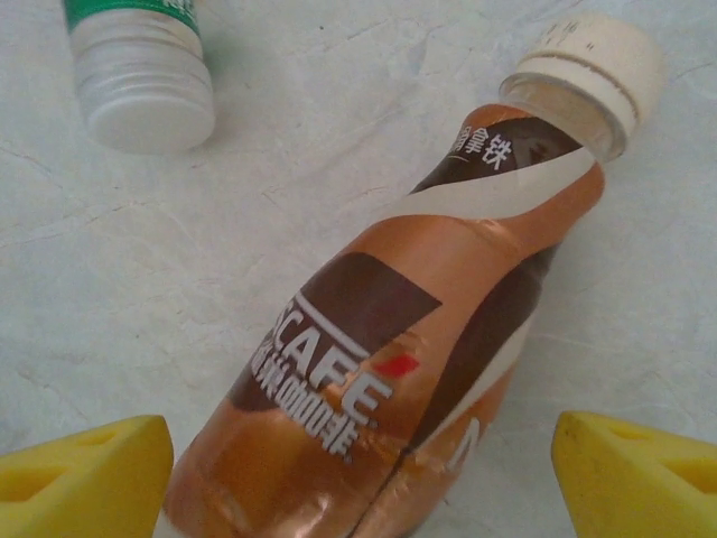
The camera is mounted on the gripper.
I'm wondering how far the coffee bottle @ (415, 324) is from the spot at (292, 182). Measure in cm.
approximately 8.8 cm
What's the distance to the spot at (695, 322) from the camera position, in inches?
approximately 4.5 in
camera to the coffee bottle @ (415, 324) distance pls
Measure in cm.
approximately 8.9 cm
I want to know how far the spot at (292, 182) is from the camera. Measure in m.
approximately 0.157 m
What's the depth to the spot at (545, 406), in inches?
approximately 5.0 in
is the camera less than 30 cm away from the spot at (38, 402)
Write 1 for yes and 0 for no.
1
